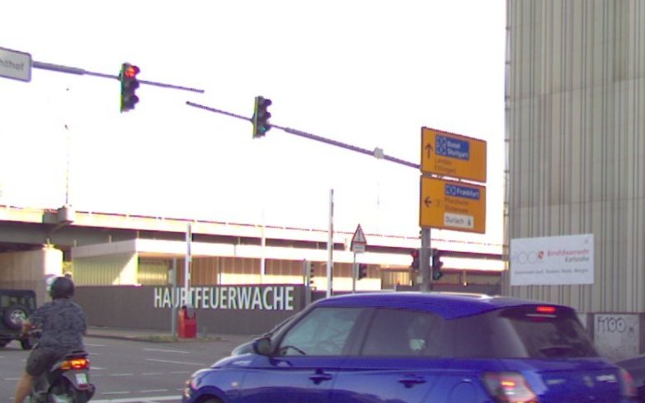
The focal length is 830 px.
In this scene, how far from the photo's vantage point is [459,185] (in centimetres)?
2242

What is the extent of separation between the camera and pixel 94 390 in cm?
1031

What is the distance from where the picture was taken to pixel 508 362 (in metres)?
4.75

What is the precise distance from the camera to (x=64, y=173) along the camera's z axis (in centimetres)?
5658

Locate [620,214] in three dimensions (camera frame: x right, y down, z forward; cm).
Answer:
(948, 37, 2549)

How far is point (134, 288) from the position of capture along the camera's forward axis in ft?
160

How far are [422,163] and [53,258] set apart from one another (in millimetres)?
40854

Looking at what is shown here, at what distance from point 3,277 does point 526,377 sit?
60434mm

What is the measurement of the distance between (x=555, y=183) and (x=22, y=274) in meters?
41.8

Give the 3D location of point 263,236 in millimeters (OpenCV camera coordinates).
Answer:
(-4164, 2603, 64252)

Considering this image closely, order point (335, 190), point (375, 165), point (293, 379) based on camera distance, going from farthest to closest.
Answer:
1. point (335, 190)
2. point (375, 165)
3. point (293, 379)

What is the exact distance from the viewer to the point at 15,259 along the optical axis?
195 ft

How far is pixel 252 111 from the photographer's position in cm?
1853

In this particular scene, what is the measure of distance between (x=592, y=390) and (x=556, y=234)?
76.3 feet

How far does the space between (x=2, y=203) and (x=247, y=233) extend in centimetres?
1651

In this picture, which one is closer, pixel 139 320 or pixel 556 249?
pixel 556 249

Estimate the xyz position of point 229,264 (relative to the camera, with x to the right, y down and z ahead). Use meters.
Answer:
(-5.68, 3.93, 53.98)

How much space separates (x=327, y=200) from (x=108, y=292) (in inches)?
987

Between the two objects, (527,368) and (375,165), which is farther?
(375,165)

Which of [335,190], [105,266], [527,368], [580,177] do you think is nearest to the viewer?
[527,368]

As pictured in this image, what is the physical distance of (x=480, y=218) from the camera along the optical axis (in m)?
22.8

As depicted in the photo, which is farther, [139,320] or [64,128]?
[64,128]

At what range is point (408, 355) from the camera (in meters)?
5.28
